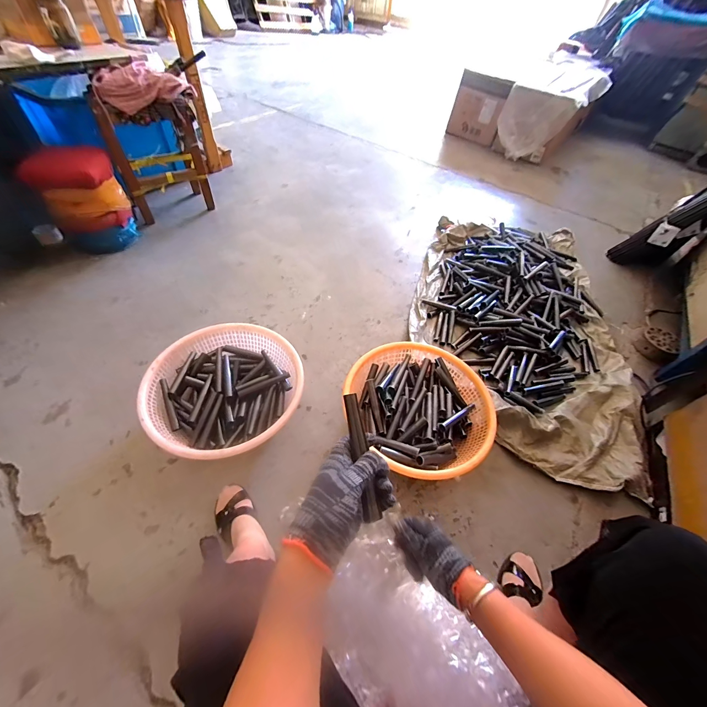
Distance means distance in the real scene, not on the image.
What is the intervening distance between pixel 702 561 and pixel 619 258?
1692mm

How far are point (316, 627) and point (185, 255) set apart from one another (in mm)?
1406

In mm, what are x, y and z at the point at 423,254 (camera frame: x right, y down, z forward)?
(332, -468, 1454)

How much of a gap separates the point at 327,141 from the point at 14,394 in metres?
2.121

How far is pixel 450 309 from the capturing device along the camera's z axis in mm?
1191

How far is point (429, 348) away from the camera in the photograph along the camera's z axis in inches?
38.04

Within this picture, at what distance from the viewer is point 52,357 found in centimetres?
97.2

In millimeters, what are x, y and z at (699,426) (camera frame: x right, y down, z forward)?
(881, 186, 785)

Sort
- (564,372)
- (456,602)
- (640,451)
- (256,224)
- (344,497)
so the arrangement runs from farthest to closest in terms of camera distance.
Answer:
1. (256,224)
2. (564,372)
3. (640,451)
4. (456,602)
5. (344,497)

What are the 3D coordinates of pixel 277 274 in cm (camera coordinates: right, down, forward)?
(-31.9, -32.8, 128.4)

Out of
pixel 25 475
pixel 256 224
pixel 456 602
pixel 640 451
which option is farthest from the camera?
pixel 256 224

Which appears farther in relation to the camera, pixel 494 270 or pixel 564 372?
pixel 494 270

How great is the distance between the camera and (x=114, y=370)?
958 millimetres

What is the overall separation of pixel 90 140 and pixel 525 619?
205.2 centimetres

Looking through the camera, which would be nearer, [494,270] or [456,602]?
[456,602]

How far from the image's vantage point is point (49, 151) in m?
0.980

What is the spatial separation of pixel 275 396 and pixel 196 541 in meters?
0.379

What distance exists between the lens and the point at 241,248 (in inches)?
53.97

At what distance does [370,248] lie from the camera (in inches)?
54.67

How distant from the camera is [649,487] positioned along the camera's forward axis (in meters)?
0.838

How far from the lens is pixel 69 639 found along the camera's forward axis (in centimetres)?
59.0

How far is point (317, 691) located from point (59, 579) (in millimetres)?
725

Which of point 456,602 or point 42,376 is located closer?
point 456,602
